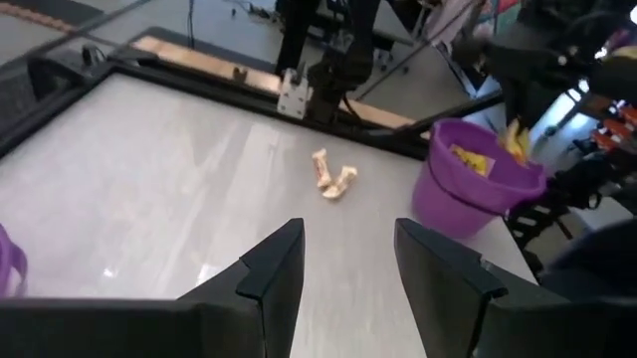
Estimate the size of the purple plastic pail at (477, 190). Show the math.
Real size ≈ 17.2 cm
Opposite edges: (462, 238), (496, 136)
Apparent size = √((496 − 462)² + (238 − 136)²) = 108 px
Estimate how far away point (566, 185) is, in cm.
71.3
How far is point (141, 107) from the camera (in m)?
0.497
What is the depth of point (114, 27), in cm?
247.2
